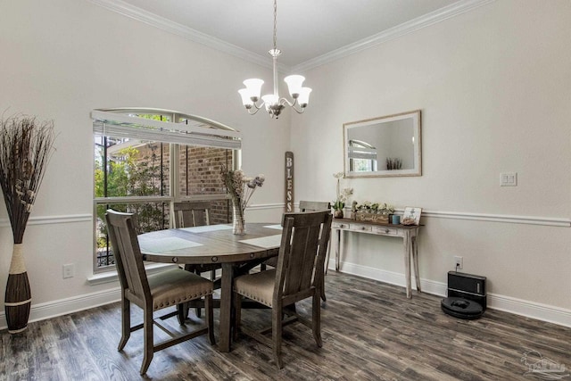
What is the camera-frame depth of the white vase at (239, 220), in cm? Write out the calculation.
Edge pixels: (235, 202), (235, 234)
True span across the view ≈ 28.6 cm
Apparent span = 234 − 202 = 32 px
Focal length ≈ 310 px
Depth = focal length × true span / apparent span = 310 × 28.6 / 32 = 277.1 cm
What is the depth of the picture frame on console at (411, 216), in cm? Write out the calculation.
Edge pixels: (400, 218), (420, 218)
True span across the view ≈ 21.3 cm
Apparent span = 420 − 400 = 20 px
Depth = focal length × true span / apparent span = 310 × 21.3 / 20 = 330.1 cm
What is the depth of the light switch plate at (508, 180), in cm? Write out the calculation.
Edge pixels: (499, 179), (517, 179)
True span across the view ≈ 16.1 cm
Apparent span = 517 − 499 = 18 px
Depth = focal length × true span / apparent span = 310 × 16.1 / 18 = 277.3 cm
